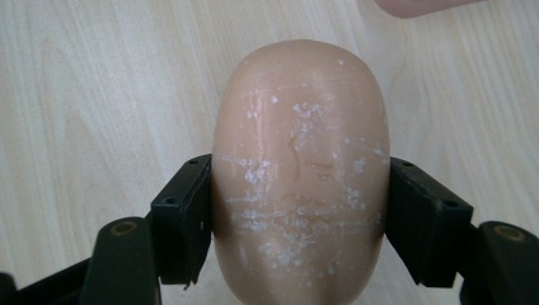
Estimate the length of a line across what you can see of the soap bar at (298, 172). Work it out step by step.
Real size ≈ 5.2 cm
Edge pixels: (212, 172), (388, 172)
Size in the image = 388 - 212 = 176 px
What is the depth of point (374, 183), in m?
0.079
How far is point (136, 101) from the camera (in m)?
0.147
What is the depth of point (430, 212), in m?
0.068
